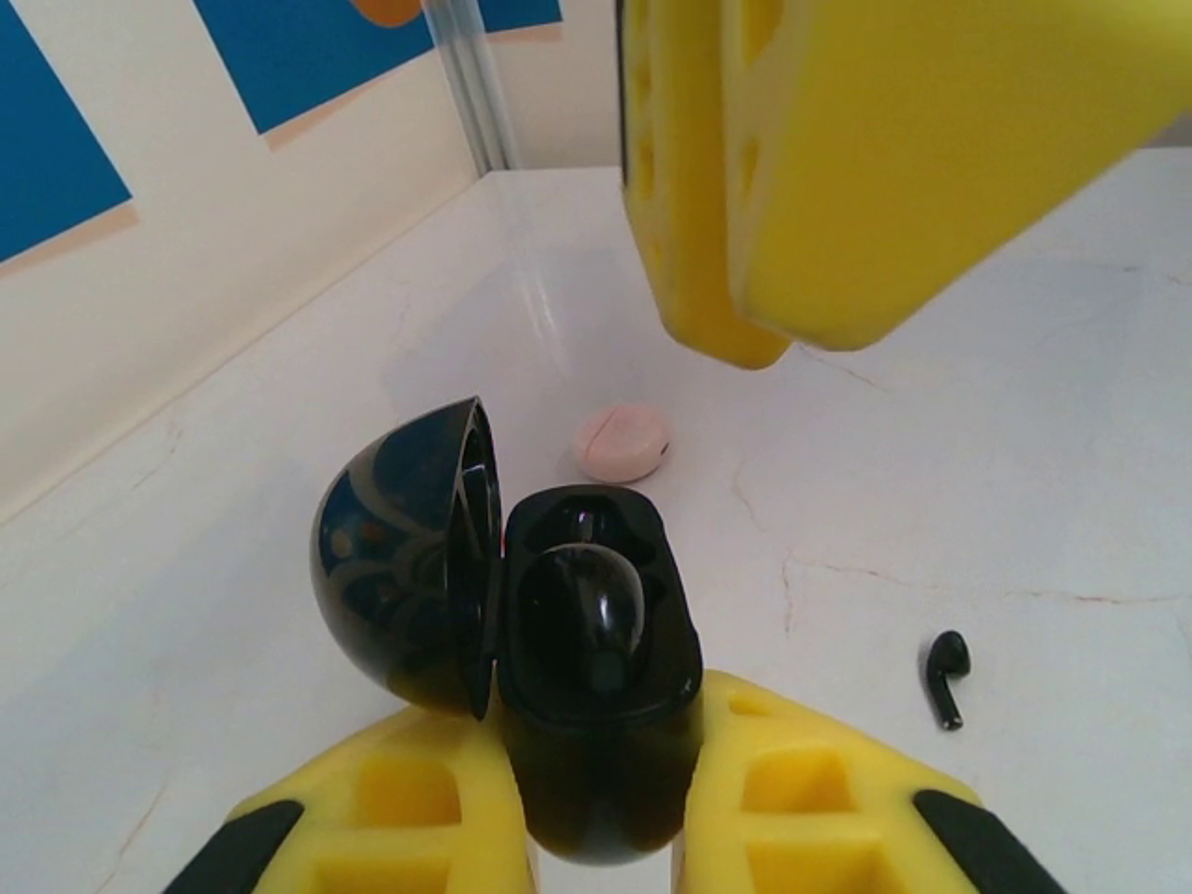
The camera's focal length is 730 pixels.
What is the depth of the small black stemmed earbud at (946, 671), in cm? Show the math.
Actual size ≈ 3.1 cm
Edge pixels: (939, 722), (953, 632)
Size in pixels = √((953 - 939)² + (722 - 632)²) = 91 px
Depth = focal length · actual size / size in pixels = 730 · 3.1 / 91 = 24.9 cm
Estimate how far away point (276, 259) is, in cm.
64.6
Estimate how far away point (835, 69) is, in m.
0.054
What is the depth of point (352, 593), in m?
0.070
